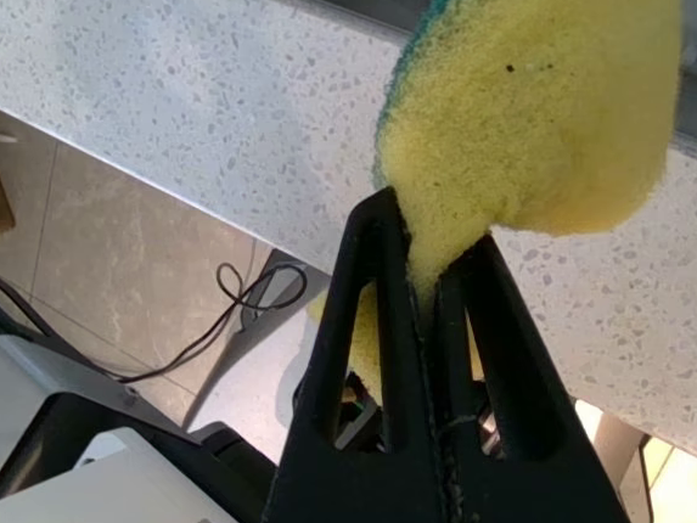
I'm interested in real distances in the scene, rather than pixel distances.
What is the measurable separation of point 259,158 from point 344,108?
0.045 m

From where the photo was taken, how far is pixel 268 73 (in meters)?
0.319

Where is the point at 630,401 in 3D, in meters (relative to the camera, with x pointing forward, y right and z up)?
(0.285, 0.102, -0.051)

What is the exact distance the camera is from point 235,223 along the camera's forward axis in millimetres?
343

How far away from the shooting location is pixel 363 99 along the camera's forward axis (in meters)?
0.303

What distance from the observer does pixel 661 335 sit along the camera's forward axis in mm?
275

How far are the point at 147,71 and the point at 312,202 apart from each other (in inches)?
3.83

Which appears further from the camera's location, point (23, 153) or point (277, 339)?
point (23, 153)

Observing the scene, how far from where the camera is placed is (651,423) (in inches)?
11.15

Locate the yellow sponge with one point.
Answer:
(544, 56)

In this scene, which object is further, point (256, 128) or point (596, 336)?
point (256, 128)

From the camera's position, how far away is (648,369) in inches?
11.00

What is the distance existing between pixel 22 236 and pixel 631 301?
5.217 feet

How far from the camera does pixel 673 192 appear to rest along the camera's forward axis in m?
0.263

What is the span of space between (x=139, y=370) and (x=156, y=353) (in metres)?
0.059

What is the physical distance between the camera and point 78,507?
344mm

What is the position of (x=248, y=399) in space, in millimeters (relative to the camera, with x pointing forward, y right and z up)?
(1155, -148, -203)
